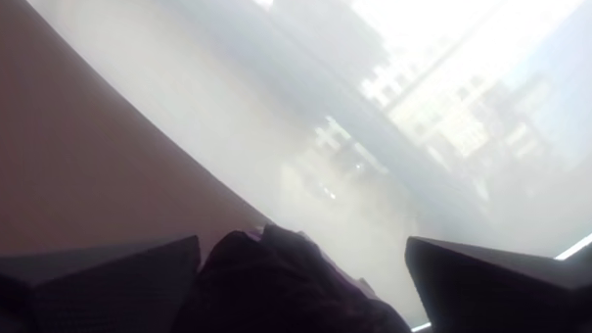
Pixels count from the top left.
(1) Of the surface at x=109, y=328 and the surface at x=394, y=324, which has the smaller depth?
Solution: the surface at x=109, y=328
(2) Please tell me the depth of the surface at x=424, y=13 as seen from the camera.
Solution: 463 mm
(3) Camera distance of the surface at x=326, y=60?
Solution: 554 mm
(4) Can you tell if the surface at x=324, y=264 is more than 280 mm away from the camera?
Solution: yes
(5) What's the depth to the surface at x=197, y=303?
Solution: 292 mm
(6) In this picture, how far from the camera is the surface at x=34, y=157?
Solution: 373 mm
